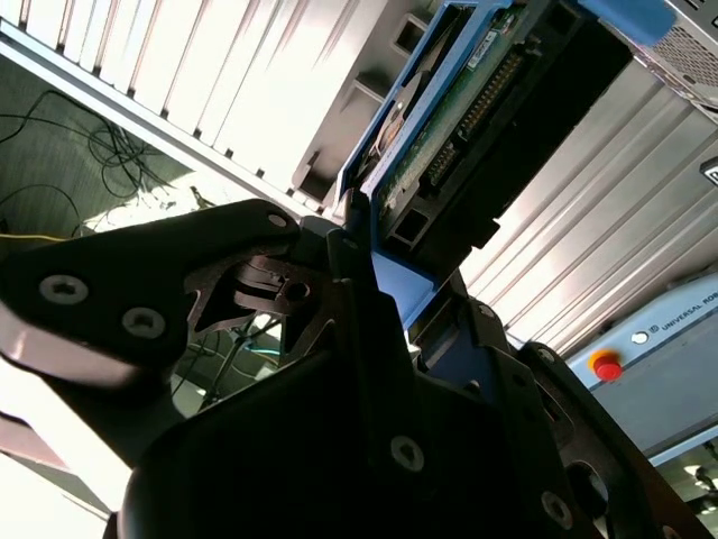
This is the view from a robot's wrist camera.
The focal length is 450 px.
<question>Is it more than 23 centimeters from the camera to the spot at pixel x=241, y=297?</question>
<answer>Nope.</answer>
<question>Could you estimate how far the disk at x=472, y=100 is from the camera? (Unit: cm) Digits only.</question>
<answer>11.6</answer>
<question>Is the spot at pixel x=156, y=400 less than 3 centimeters away from where the picture was taken?</question>
<answer>Nope.</answer>
<question>Depth-wise, which is further back, the spot at pixel x=120, y=338 or the spot at pixel x=52, y=46?</question>
<answer>spot at pixel x=52, y=46</answer>
<question>what depth is the spot at pixel x=70, y=327 at
(Unit: cm) Digits only.</question>
<answer>6.3</answer>
